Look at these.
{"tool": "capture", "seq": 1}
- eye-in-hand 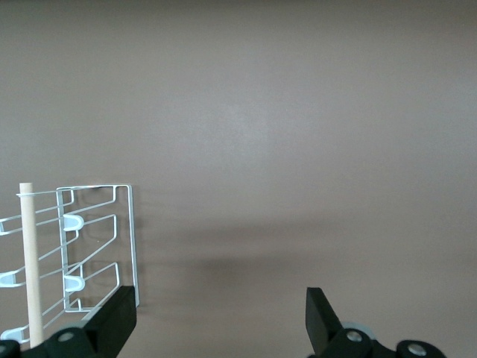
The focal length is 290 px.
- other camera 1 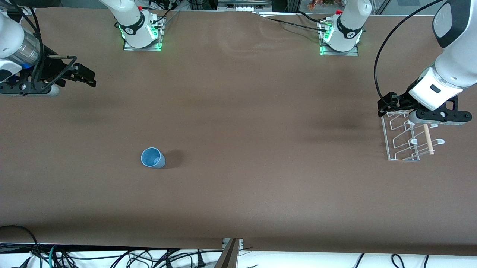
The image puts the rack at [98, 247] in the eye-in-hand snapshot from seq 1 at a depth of 0.52 meters.
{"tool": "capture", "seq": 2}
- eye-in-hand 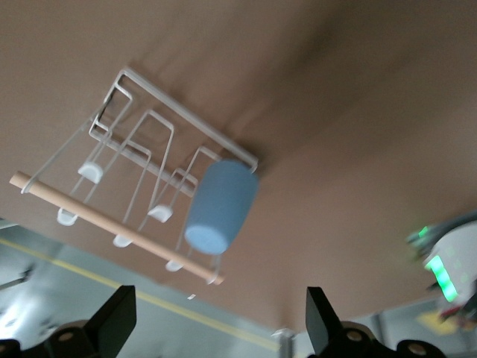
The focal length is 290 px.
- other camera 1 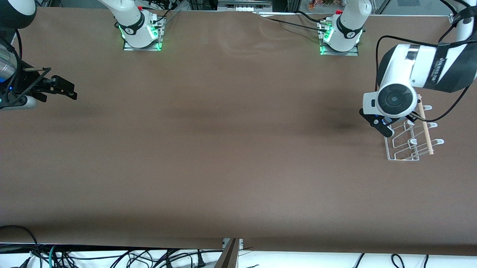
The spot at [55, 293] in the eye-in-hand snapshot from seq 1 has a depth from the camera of 0.52 meters.
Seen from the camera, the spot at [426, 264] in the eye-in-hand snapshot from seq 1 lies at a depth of 0.52 meters.
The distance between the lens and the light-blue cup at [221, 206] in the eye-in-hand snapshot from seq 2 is 0.34 meters.
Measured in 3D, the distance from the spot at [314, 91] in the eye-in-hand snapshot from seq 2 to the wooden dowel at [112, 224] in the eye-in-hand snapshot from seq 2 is 0.28 meters.
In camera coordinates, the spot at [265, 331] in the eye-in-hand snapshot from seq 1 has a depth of 0.53 meters.
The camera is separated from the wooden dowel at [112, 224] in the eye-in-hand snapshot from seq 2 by 0.31 meters.
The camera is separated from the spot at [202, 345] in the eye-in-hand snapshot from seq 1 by 0.53 meters.
